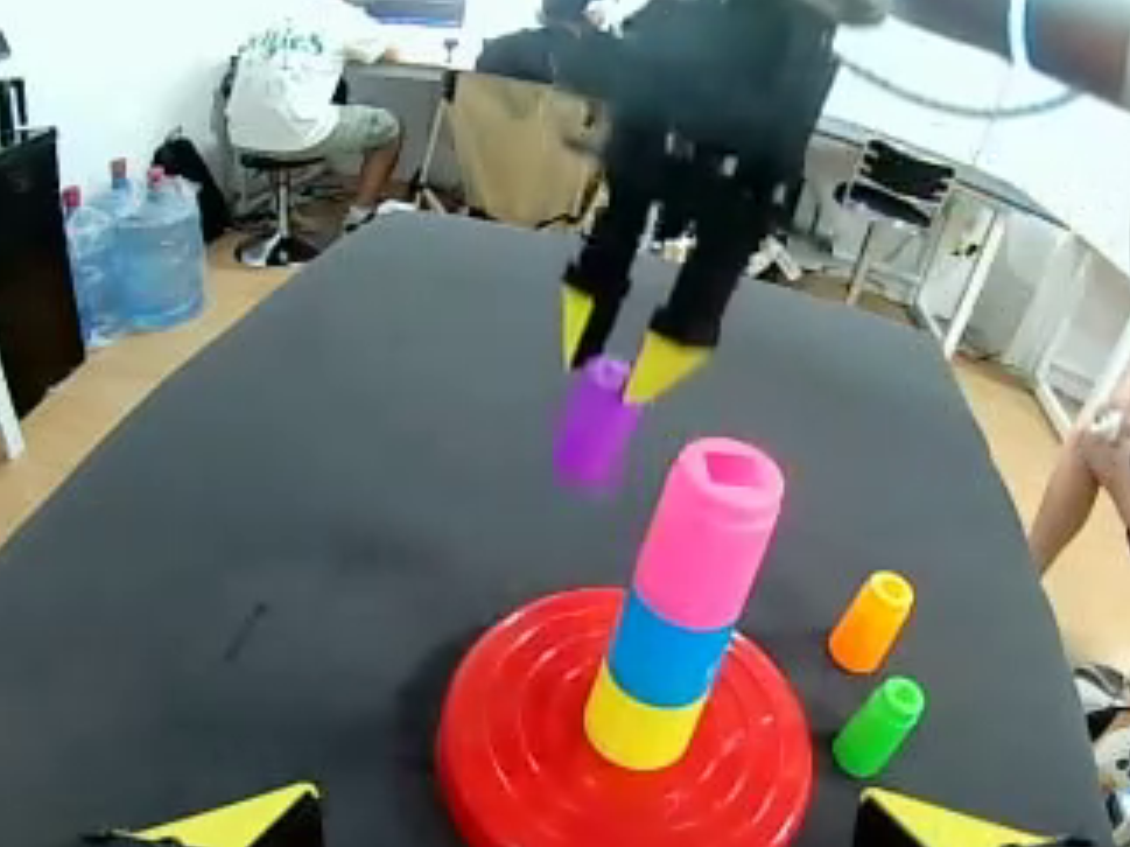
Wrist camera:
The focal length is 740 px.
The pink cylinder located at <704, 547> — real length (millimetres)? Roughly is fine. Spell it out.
Sixty-two millimetres.
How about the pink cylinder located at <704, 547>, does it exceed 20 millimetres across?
Yes.
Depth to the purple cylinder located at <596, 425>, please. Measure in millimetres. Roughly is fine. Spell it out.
Three hundred thirty-three millimetres.
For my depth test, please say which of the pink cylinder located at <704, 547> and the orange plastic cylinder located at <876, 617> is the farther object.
The orange plastic cylinder.
